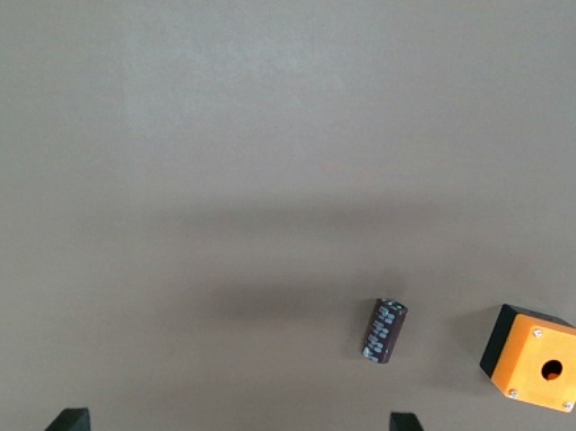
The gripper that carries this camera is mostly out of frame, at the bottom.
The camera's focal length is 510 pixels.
> Is the small black component at <389, 313> located at the right of the gripper, in this picture?
yes
> Distance from the jaw tips to the small black component at <389, 313> along the approach axis?
34.9 centimetres
